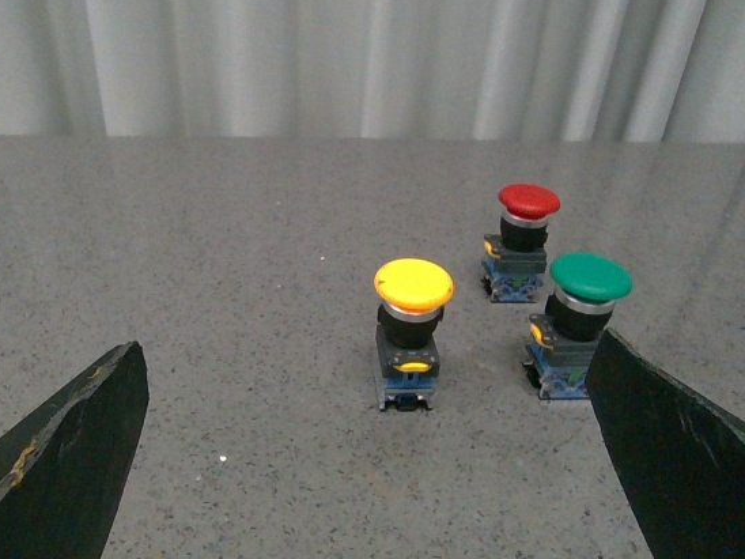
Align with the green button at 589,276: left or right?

right

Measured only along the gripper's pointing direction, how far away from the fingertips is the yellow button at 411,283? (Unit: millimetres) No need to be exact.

141 millimetres

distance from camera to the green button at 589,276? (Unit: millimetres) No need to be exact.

270 millimetres

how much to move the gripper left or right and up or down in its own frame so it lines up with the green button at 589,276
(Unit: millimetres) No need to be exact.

right by 132 millimetres, down by 82 millimetres

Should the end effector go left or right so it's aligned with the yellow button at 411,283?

right

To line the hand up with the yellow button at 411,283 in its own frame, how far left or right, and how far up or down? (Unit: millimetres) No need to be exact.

right by 41 millimetres, down by 81 millimetres

